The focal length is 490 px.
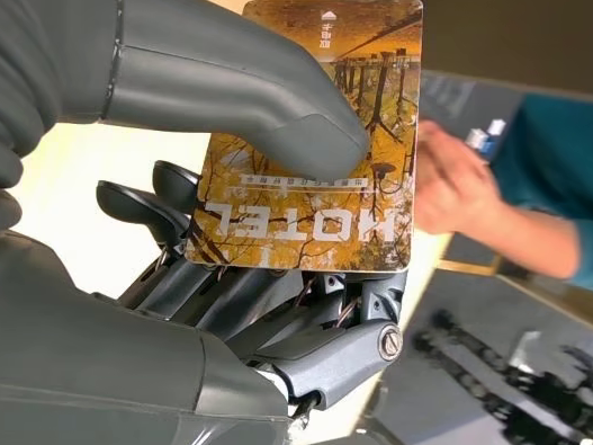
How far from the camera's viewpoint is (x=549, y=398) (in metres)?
1.89

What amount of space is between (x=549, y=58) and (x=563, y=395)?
2.10 meters

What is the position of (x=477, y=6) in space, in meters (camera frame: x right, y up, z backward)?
(0.088, 0.105, -0.228)

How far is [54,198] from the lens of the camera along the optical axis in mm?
279

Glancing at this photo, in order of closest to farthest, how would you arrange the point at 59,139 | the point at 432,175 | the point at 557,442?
the point at 59,139
the point at 432,175
the point at 557,442

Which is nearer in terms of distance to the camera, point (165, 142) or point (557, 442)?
point (165, 142)

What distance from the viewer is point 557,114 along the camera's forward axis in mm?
698

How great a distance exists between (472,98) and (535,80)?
0.26 meters

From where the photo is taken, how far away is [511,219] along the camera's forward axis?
518 millimetres

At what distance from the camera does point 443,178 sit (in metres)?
0.43

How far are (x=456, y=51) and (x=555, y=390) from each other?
209.4cm

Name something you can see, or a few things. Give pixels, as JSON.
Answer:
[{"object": "key card", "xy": [329, 223]}]

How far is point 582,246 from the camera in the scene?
579 millimetres

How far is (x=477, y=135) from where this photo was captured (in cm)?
47.4

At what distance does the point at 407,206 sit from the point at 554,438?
210.8 cm

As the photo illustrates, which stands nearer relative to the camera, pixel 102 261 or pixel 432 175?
pixel 102 261

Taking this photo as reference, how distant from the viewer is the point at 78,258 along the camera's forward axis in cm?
30.0

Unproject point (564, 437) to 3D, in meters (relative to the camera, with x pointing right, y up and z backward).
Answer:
(1.045, -0.842, -1.750)
